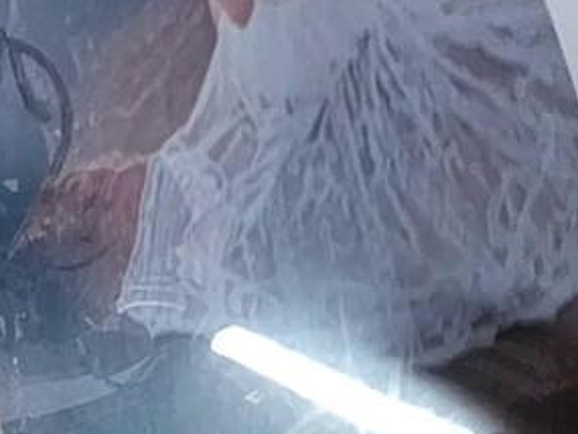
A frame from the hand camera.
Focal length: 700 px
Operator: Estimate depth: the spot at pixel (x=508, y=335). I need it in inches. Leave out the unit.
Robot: 4
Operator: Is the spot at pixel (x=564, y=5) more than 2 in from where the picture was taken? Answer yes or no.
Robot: Yes
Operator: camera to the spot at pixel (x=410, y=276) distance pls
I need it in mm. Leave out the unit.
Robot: 100
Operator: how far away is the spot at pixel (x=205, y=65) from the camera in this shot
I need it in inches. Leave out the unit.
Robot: 5
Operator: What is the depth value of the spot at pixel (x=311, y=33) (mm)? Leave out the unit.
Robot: 104
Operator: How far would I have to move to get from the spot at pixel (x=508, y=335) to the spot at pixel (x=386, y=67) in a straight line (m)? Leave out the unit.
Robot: 0.04
